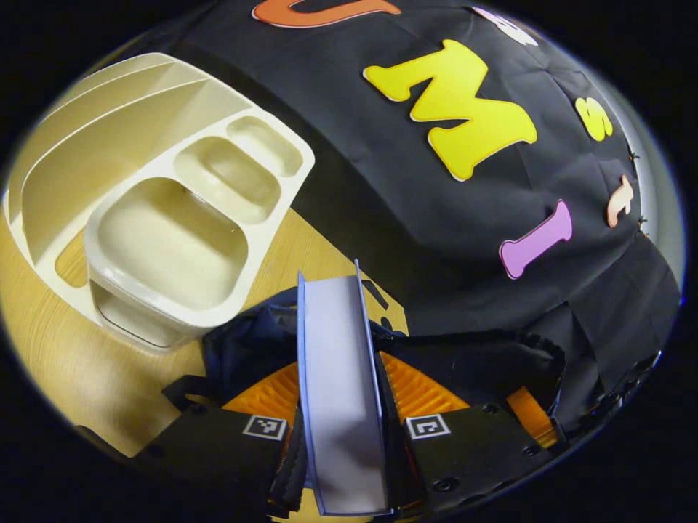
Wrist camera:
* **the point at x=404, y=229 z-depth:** 52 cm.
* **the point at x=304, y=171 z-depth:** 21 cm.
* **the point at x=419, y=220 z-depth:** 51 cm.
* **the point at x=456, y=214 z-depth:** 50 cm.
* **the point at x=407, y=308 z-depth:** 72 cm.
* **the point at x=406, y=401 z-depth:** 9 cm.
